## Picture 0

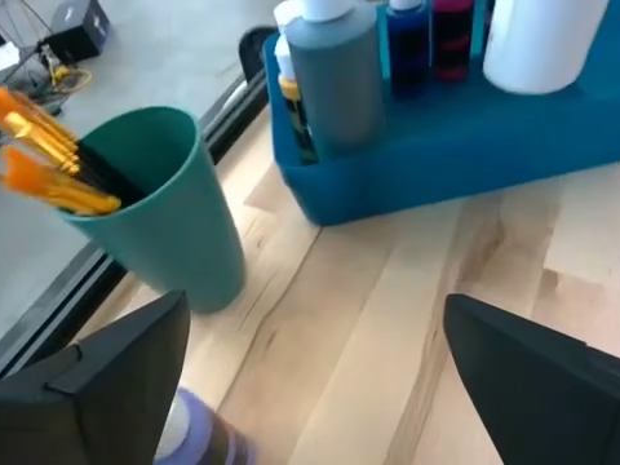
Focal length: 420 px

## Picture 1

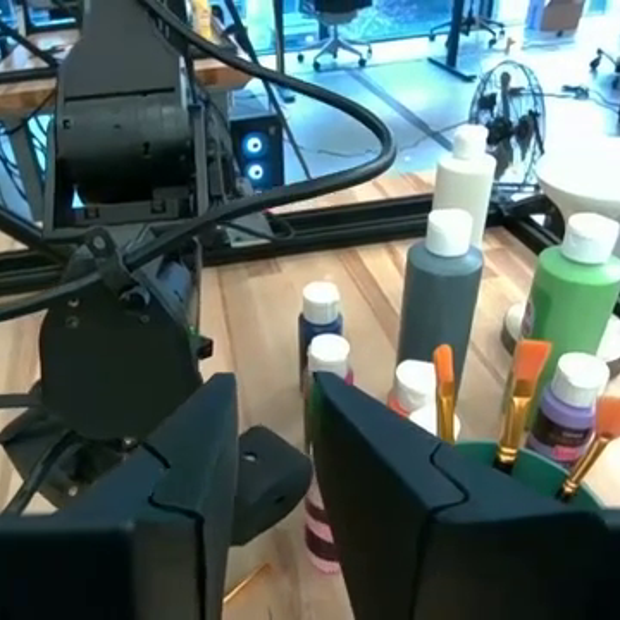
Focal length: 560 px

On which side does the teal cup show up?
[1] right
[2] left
1
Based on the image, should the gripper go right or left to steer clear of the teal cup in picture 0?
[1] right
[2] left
1
